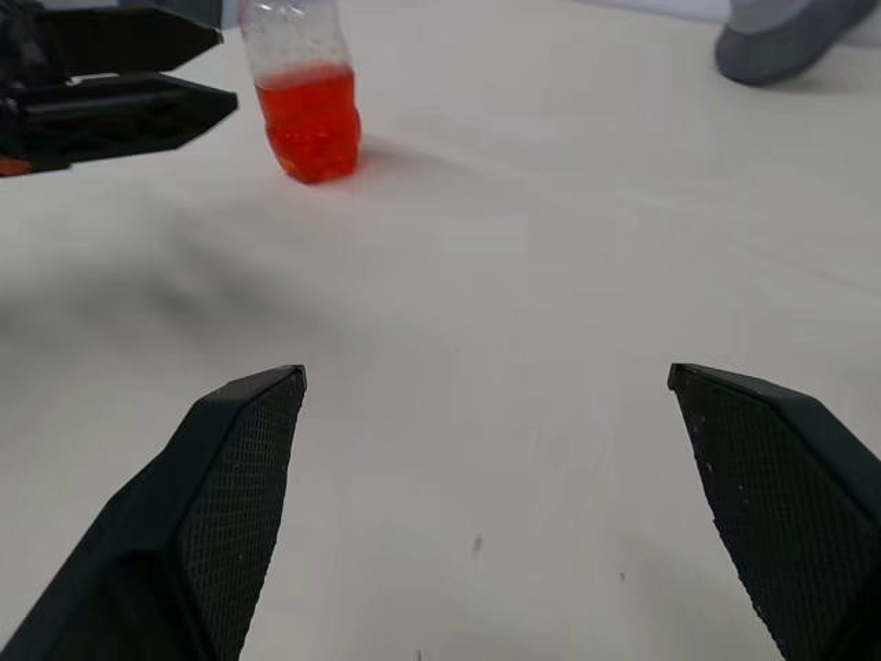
Query: Considering only horizontal position, should the bottle be moved right or left to be centred in the frame?
Result: right
Query: Would a 4 inches gap between the fingers be wide enough for the red drink? Reply YES or NO.
Result: YES
